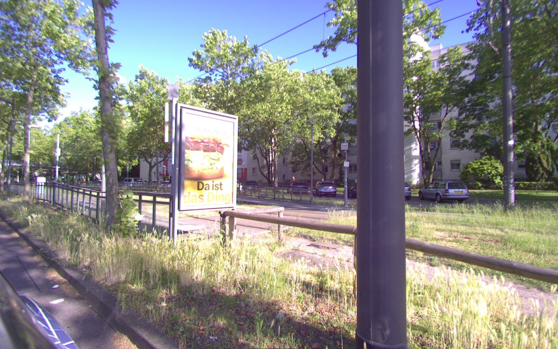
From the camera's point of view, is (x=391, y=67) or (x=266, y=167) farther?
(x=266, y=167)

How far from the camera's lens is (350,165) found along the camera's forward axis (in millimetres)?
46461

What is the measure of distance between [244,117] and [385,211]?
17.5 metres

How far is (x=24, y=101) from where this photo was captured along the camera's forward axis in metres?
17.4

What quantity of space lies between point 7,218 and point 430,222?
1392cm

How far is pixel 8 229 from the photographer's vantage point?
8790mm

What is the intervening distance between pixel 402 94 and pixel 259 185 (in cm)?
1752

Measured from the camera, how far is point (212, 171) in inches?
229

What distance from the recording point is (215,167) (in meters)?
5.93

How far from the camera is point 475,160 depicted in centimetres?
3659

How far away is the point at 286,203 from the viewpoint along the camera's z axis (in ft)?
56.1

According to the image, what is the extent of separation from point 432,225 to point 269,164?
37297 millimetres

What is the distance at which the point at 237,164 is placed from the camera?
633cm

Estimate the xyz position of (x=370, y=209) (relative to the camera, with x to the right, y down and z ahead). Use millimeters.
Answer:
(4495, 1645, 13592)

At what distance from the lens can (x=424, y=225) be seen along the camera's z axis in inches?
333

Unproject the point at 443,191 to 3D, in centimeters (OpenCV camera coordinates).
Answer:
(1134, 117, 1949)

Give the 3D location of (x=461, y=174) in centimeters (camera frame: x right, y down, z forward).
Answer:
(2219, 11, 3439)

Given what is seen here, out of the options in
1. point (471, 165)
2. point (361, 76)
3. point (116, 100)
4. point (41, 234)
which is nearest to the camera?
point (361, 76)

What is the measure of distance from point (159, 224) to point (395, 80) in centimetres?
862

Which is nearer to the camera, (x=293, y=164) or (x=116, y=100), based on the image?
(x=116, y=100)

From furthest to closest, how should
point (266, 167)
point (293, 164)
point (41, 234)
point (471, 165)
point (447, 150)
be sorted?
point (266, 167) → point (293, 164) → point (447, 150) → point (471, 165) → point (41, 234)

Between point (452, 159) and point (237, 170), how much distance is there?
39849mm

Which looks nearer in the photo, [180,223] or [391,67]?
[391,67]
